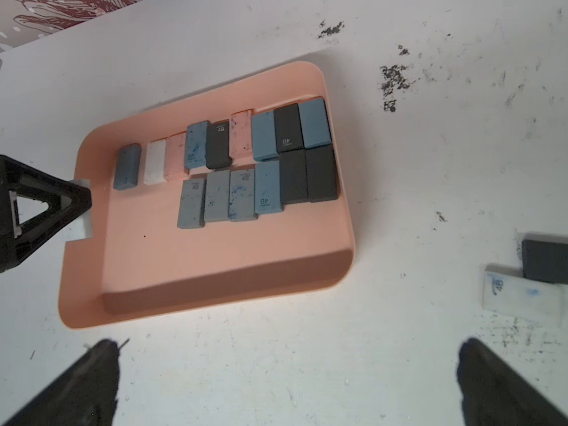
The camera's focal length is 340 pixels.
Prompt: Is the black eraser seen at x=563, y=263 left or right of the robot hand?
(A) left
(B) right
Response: (B)

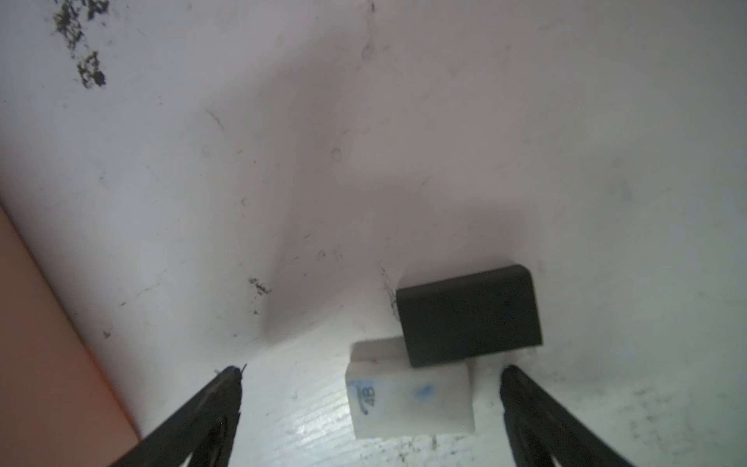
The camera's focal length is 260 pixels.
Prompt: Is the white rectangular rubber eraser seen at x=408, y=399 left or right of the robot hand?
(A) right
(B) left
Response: (A)

